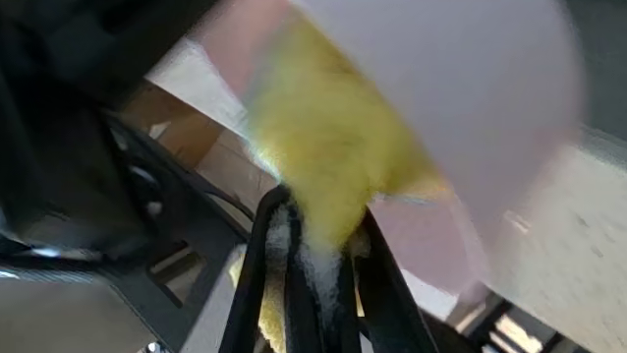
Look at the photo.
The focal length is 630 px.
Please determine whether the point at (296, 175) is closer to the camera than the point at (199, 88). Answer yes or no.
yes
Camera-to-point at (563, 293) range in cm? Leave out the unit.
32.8
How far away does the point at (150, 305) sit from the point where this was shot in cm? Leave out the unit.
57.4
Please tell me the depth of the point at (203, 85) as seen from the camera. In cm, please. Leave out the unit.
44.8
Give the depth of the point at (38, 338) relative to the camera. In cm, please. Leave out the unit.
165.4
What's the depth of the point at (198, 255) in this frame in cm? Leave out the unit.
54.5
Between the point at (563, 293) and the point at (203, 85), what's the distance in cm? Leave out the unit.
26.7
